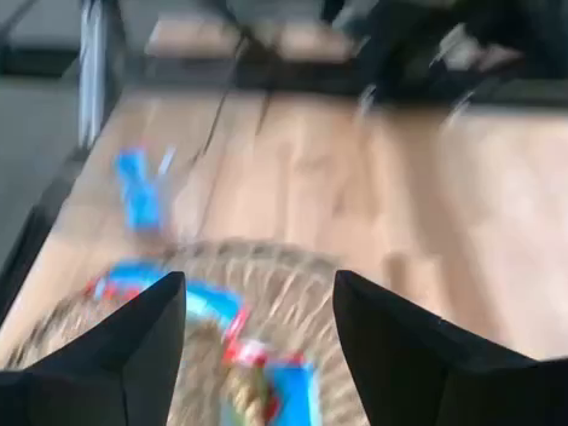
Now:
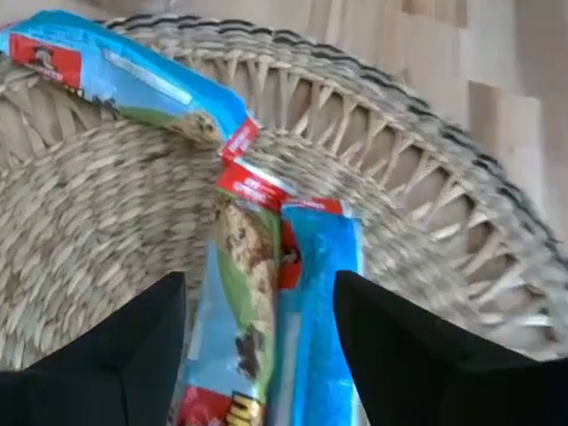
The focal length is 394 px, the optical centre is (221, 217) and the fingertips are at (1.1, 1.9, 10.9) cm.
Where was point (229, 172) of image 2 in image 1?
[229, 349]
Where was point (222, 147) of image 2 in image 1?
[224, 333]
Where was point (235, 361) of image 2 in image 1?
out of view
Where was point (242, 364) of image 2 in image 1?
out of view
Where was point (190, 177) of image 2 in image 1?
[208, 352]
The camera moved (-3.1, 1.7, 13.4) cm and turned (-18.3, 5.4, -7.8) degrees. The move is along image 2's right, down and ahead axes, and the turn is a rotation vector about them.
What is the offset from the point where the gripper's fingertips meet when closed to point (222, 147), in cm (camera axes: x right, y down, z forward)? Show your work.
Match in image 1: (224, 333)
Lens distortion: small
With the camera's turn undone = (224, 333) rotated by (18.3, -5.4, 7.8) degrees = (180, 201)
Shift in y = 201 - 147 = 54 px
Pixels from centre = 201 - 217 = -16 px
Depth = (focal length * move down - pixels from centre * move ahead) / shift = (394 * 1.7 - (-16) * 13.4) / 54 = (669.8 - (-214.4)) / 54 = 884.2 / 54 = 16.4 cm
Right of the camera = (x - centre x) * depth / focal length = (222 - 221) * 16.4 / 394 = 0.0 cm
Down from the camera = (y - centre y) * depth / focal length = (147 - 217) * 16.4 / 394 = -2.9 cm
Offset = (right, down, depth) - fingertips = (0.0, -2.9, 16.4) - (1.1, 1.9, 10.9) = (-1.1, -4.8, 5.5) cm
Between the fingers? no
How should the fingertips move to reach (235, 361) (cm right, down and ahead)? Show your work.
Match in image 1: out of view, so can't triangulate
Estimated depth: about 14.0 cm
Right of the camera = (x - centre x) * depth / focal length = (235 - 221) * 14.0 / 394 = 0.5 cm
Down from the camera = (y - centre y) * depth / focal length = (361 - 217) * 14.0 / 394 = 5.1 cm
Offset = (right, down, depth) - fingertips = (0.5, 5.1, 14.0) - (1.1, 1.9, 10.9) = (-0.6, 3.2, 3.1) cm
Between the fingers? no
